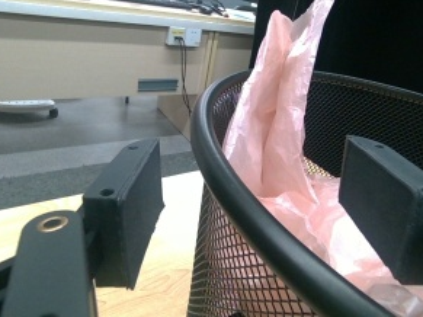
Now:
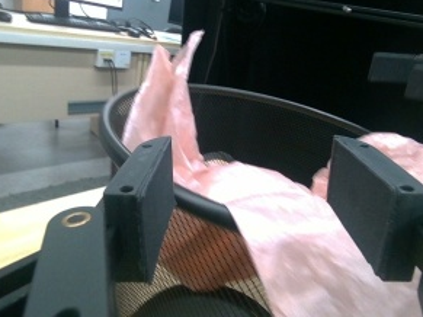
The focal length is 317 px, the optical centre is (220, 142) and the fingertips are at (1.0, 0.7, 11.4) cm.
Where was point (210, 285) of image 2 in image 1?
out of view
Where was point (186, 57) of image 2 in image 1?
[313, 29]
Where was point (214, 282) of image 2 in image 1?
out of view
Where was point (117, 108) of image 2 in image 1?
[213, 101]
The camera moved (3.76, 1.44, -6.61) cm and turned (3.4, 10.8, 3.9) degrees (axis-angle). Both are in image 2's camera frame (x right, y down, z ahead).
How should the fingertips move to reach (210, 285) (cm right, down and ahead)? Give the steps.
Match in image 1: out of view, so can't triangulate
Depth by eye ≈ 16.0 cm
Right of the camera = (x - centre x) * depth / focal length = (210 - 220) * 16.0 / 317 = -0.5 cm
Down from the camera = (y - centre y) * depth / focal length = (285 - 142) * 16.0 / 317 = 7.2 cm
Offset = (right, down, depth) - fingertips = (-0.5, 7.2, 16.0) - (1.0, 0.7, 11.4) = (-1.5, 6.5, 4.6) cm
If I closed now, would that point be between the fingertips? no
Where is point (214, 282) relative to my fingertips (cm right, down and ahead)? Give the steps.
Match in image 1: out of view, so can't triangulate
Depth by eye ≈ 15.9 cm
Right of the camera = (x - centre x) * depth / focal length = (214 - 220) * 15.9 / 317 = -0.3 cm
Down from the camera = (y - centre y) * depth / focal length = (282 - 142) * 15.9 / 317 = 7.0 cm
Offset = (right, down, depth) - fingertips = (-0.3, 7.0, 15.9) - (1.0, 0.7, 11.4) = (-1.3, 6.3, 4.5) cm
If I closed now, would that point be between the fingertips? no
